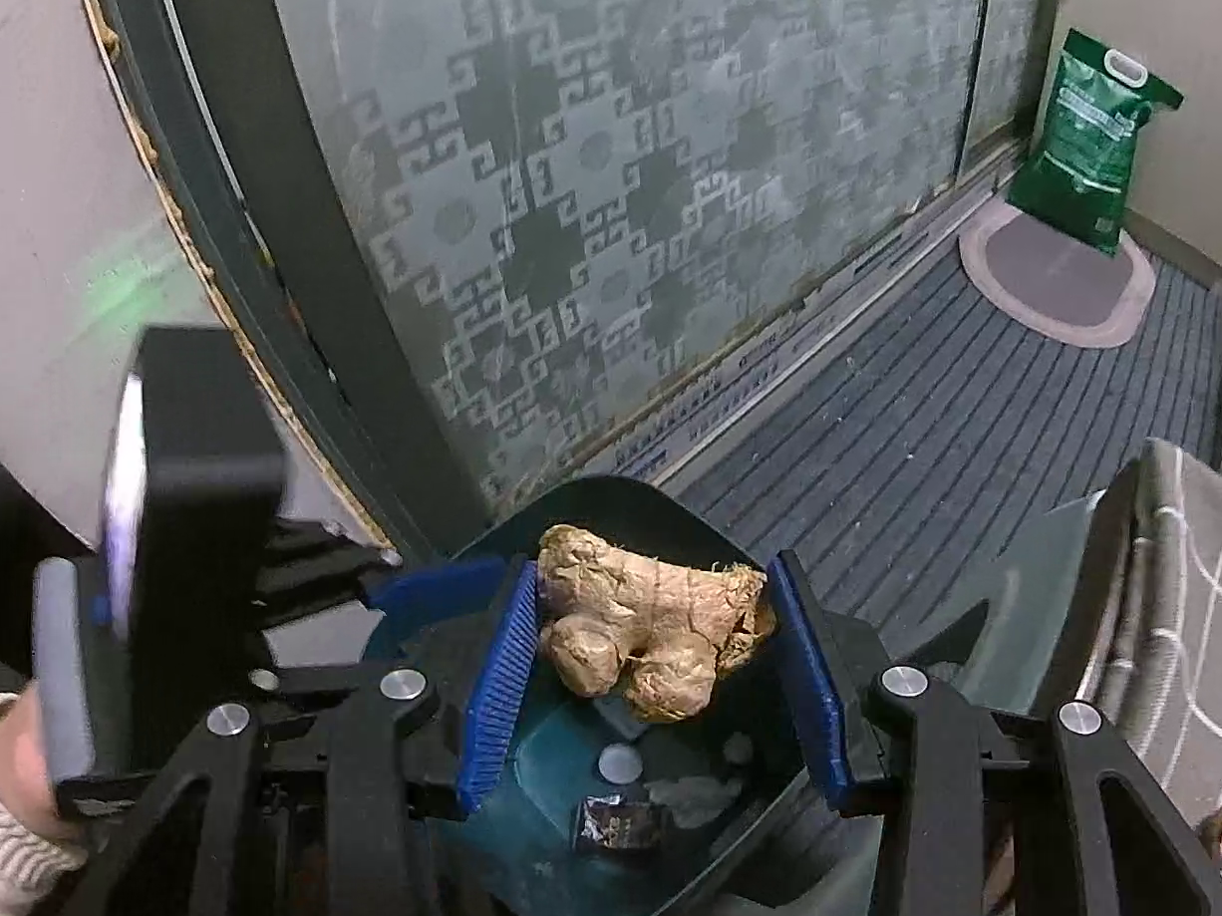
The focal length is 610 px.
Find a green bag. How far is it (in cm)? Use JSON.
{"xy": [1071, 182], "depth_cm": 95.1}
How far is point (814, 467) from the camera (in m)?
0.713
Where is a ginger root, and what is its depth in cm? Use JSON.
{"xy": [684, 628], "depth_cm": 11.3}
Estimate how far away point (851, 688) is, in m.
0.078
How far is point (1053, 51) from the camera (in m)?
0.910
